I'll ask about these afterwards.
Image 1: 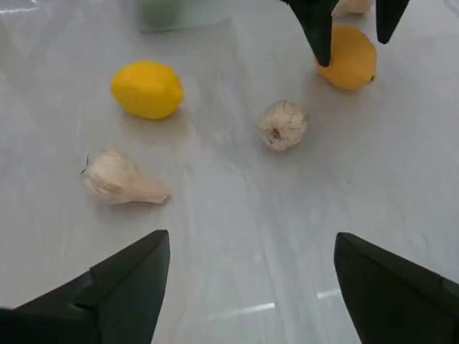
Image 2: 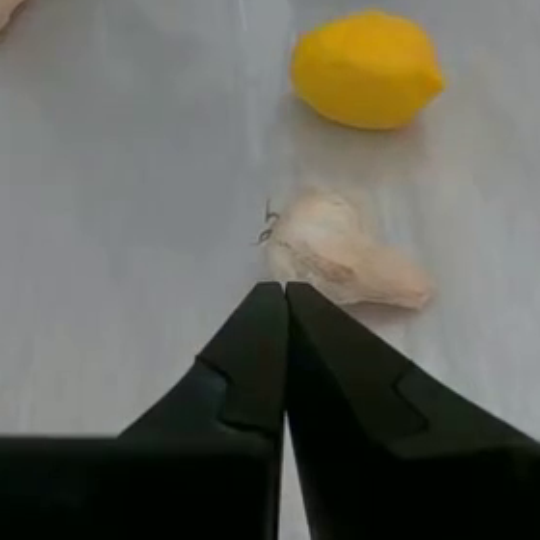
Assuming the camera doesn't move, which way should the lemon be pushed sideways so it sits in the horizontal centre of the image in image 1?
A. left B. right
B.
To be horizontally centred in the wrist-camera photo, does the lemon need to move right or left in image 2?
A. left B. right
A.
